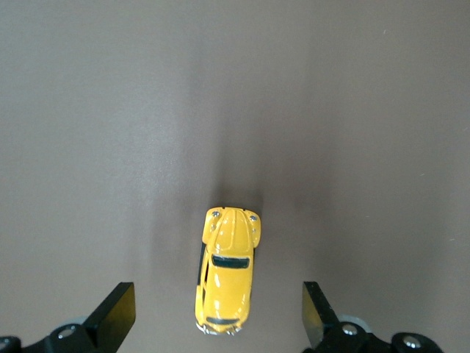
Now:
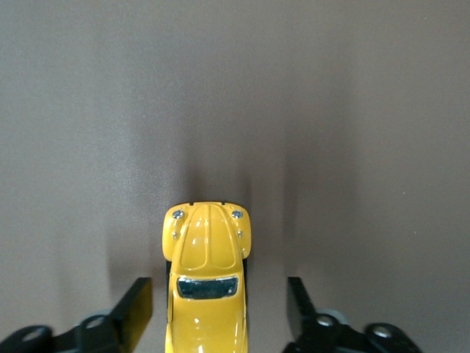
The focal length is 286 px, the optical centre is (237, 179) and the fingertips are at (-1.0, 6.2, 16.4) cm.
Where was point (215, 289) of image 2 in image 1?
[235, 264]
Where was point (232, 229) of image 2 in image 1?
[249, 227]
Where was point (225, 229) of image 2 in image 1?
[245, 226]
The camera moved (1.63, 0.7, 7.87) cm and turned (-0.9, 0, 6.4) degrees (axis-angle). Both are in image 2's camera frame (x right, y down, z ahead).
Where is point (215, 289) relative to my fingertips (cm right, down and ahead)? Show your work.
Same point in image 1: (235, 264)
Lens distortion: small
Without the rotation = (235, 264) rotated by (0.9, 0, -6.4) degrees = (244, 259)
Shift in y = 259 − 289 = -30 px
Pixels from centre = 259 − 179 = 80 px
Depth = (focal length × move down − pixels from centre × move ahead) ÷ shift = (286 × 0.7 − 80 × 7.87) ÷ (-30) = (200.2 − 629.6) ÷ (-30) = -429.4 ÷ (-30) = 14.3 cm
Right of the camera = (x − centre x) × depth ÷ focal length = (215 − 237) × 14.3 ÷ 286 = -1.1 cm
Down from the camera = (y − centre y) × depth ÷ focal length = (289 − 179) × 14.3 ÷ 286 = 5.5 cm
From the fingertips = (right, down, depth) − fingertips = (-1.1, 5.5, 14.3) − (-1.0, 6.2, 16.4) = (-0.1, -0.7, -2.1) cm
Would closing now pinch that exact spot? yes
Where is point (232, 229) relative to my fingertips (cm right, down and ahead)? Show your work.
Same point in image 1: (249, 227)
Lens distortion: small
Without the rotation = (249, 227) rotated by (0.9, 0, -6.4) degrees = (254, 221)
Shift in x = 254 − 232 = 22 px
Pixels from centre = 254 − 237 = 17 px
Depth = (focal length × move right − pixels from centre × move ahead) ÷ shift = (286 × 1.63 − 17 × 7.87) ÷ 22 = (466.18 − 133.79) ÷ 22 = 332.39 ÷ 22 = 15.1 cm
Right of the camera = (x − centre x) × depth ÷ focal length = (232 − 237) × 15.1 ÷ 286 = -0.3 cm
Down from the camera = (y − centre y) × depth ÷ focal length = (229 − 179) × 15.1 ÷ 286 = 2.6 cm
From the fingertips = (right, down, depth) − fingertips = (-0.3, 2.6, 15.1) − (-1.0, 6.2, 16.4) = (0.7, -3.6, -1.3) cm
Would closing now pinch that exact spot? no
